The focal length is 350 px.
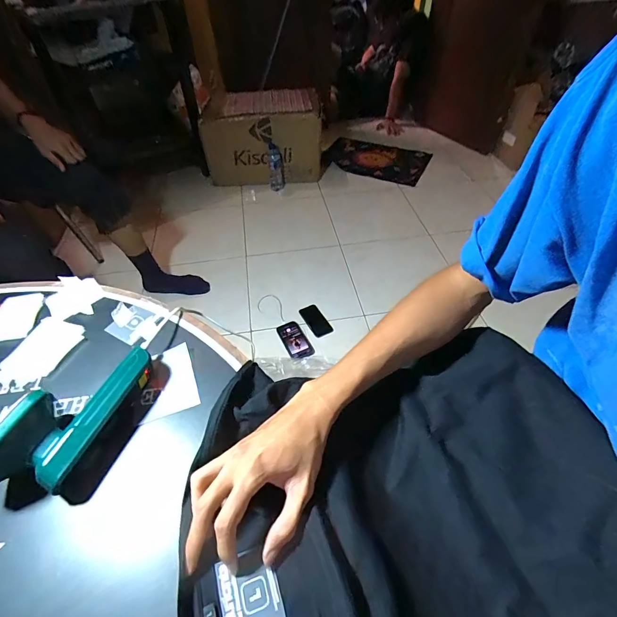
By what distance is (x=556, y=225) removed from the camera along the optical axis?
0.959ft

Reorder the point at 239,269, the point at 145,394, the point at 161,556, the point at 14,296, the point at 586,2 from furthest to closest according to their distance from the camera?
the point at 586,2
the point at 239,269
the point at 14,296
the point at 145,394
the point at 161,556

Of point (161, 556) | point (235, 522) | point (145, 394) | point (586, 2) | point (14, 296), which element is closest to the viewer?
point (235, 522)

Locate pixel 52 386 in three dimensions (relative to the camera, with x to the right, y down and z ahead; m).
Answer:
(-0.328, 0.099, 0.455)

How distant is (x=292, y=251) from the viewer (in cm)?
148.4

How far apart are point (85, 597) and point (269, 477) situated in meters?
0.193

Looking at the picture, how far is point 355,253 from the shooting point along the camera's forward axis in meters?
1.511

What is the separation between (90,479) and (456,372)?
421 millimetres

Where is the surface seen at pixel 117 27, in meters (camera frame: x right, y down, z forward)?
(-0.881, -1.297, 1.639)

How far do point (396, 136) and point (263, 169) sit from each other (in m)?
0.952

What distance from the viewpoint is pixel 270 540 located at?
0.315m

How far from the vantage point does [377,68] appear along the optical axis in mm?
2194

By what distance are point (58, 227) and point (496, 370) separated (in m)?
1.464

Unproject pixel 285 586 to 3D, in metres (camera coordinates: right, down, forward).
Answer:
(-0.020, 0.242, 0.309)

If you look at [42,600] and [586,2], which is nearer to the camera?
[42,600]

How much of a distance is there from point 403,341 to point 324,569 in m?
0.233

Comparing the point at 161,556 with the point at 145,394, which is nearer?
the point at 161,556

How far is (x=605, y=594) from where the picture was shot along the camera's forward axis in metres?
0.293

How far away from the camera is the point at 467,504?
0.353 m

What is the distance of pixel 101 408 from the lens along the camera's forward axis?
1.271 ft

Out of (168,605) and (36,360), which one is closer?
(168,605)

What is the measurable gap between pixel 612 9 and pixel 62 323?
9.446ft

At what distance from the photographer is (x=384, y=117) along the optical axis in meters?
2.257
